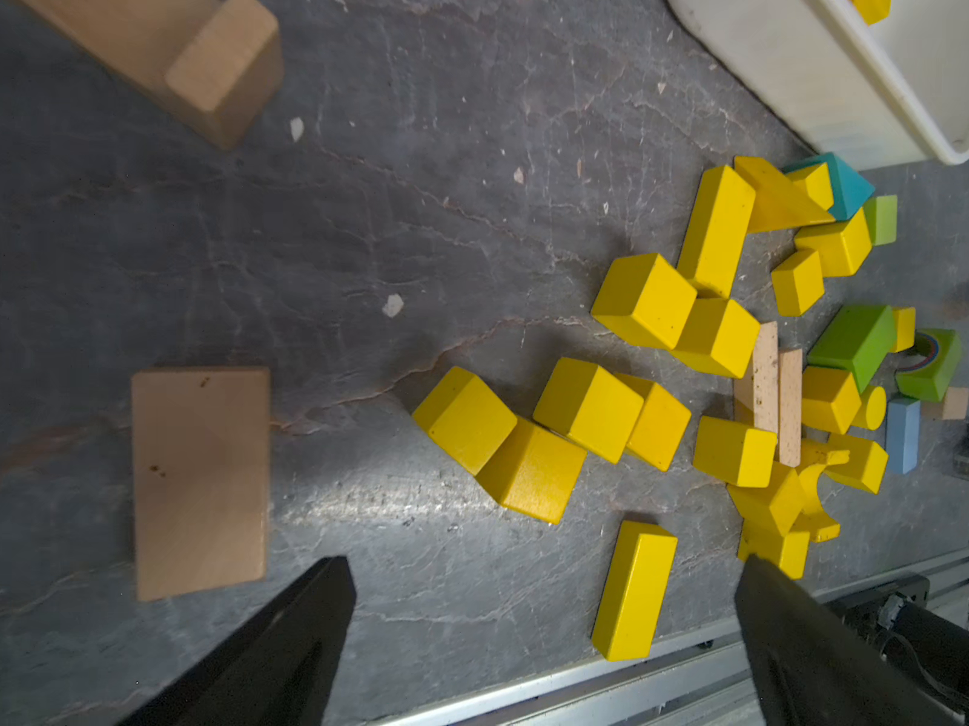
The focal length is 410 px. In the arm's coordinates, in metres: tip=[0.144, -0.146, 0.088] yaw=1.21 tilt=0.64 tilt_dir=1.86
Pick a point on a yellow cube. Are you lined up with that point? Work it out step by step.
Yellow cube: pixel (589, 406)
Spot straight below the gripper: (438, 470)
Gap right in the picture ≈ 0.052 m
Gap up in the picture ≈ 0.024 m
Picture right, in the arm's axes = (cos(yaw), sin(yaw)) = (cos(1.21), sin(1.21)) = (0.353, 0.936)
Picture up, in the arm's axes = (-sin(yaw), cos(yaw)) = (-0.936, 0.353)
Move = gap right · picture right + gap up · picture up = 0.052 · (0.353, 0.936) + 0.024 · (-0.936, 0.353) = (-0.004, 0.057) m
New position = tip + move = (0.144, -0.146) + (-0.004, 0.057) = (0.140, -0.089) m
Length of the move = √((-0.004)² + 0.057²) = 0.057 m
Lined up (within 0.02 m)? 0.057 ≥ 0.02, so no
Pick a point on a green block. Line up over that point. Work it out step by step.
Green block: pixel (859, 336)
Spot straight below the gripper: (438, 470)
Gap right in the picture ≈ 0.286 m
Gap up in the picture ≈ 0.043 m
Picture right, in the arm's axes = (cos(yaw), sin(yaw)) = (cos(1.21), sin(1.21)) = (0.353, 0.936)
Picture up, in the arm's axes = (-sin(yaw), cos(yaw)) = (-0.936, 0.353)
Move = gap right · picture right + gap up · picture up = 0.286 · (0.353, 0.936) + 0.043 · (-0.936, 0.353) = (0.061, 0.283) m
New position = tip + move = (0.144, -0.146) + (0.061, 0.283) = (0.205, 0.137) m
Length of the move = √(0.061² + 0.283²) = 0.289 m
Lined up before the move (within 0.02 m)? 0.289 ≥ 0.02, so no
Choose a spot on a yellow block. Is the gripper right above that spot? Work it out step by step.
Yellow block: pixel (621, 633)
Spot straight below the gripper: (438, 470)
Gap right in the picture ≈ 0.086 m
Gap up in the picture ≈ -0.091 m
Picture right, in the arm's axes = (cos(yaw), sin(yaw)) = (cos(1.21), sin(1.21)) = (0.353, 0.936)
Picture up, in the arm's axes = (-sin(yaw), cos(yaw)) = (-0.936, 0.353)
Move = gap right · picture right + gap up · picture up = 0.086 · (0.353, 0.936) + (-0.091) · (-0.936, 0.353) = (0.116, 0.048) m
New position = tip + move = (0.144, -0.146) + (0.116, 0.048) = (0.260, -0.098) m
Length of the move = √(0.116² + 0.048²) = 0.126 m
Lined up (within 0.02 m)? 0.126 ≥ 0.02, so no
